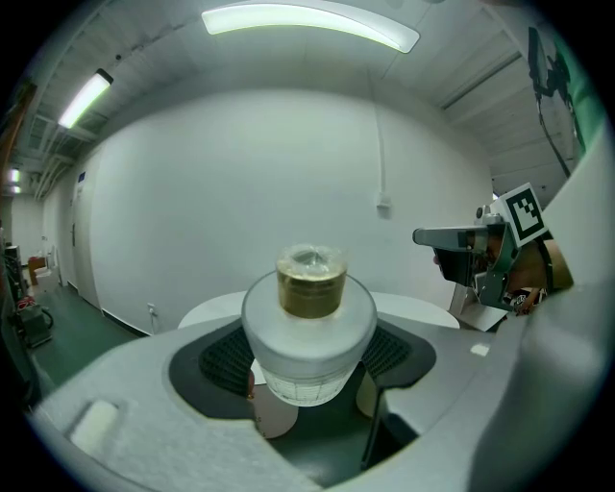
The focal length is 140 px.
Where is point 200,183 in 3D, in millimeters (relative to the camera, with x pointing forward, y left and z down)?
(764, 691, -398)

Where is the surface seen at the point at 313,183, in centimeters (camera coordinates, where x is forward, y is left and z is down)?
(83.7, -3.5, -37.6)

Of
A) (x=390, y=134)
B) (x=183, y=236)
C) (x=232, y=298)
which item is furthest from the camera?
(x=390, y=134)

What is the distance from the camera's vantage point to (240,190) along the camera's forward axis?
79.9cm

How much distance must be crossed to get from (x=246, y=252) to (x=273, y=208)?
12.19 inches

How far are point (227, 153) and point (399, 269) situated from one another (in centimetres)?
141.7

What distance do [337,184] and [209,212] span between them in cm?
82.0

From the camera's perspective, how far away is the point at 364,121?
83.0 centimetres

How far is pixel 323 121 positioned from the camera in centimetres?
80.6

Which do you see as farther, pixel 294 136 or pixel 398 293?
pixel 398 293

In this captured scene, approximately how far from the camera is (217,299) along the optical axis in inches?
24.65

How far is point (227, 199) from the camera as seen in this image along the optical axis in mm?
794

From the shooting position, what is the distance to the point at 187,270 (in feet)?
2.61

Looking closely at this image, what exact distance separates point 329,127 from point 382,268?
1033mm

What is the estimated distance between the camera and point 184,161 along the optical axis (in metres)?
0.73

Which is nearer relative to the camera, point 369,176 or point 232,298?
point 232,298

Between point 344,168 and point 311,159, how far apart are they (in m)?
0.21

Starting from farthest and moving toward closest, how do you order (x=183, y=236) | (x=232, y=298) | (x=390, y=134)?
(x=390, y=134)
(x=183, y=236)
(x=232, y=298)

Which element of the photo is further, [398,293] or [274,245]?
[398,293]

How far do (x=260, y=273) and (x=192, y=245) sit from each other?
1.603ft

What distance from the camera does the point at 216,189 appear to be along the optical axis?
78.1 centimetres

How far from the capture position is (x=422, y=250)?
95.6cm

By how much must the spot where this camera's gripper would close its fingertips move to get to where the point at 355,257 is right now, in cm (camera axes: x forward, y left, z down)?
(78.8, -29.2, 2.4)

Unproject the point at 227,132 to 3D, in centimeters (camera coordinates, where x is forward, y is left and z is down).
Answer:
(75.1, 54.0, -75.7)

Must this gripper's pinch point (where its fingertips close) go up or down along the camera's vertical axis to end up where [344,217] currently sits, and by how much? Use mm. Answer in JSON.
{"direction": "up", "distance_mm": 223}

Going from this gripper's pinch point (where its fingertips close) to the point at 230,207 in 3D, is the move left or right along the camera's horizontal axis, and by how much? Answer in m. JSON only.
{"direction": "left", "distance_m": 0.478}

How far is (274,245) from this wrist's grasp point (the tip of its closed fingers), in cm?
76.5
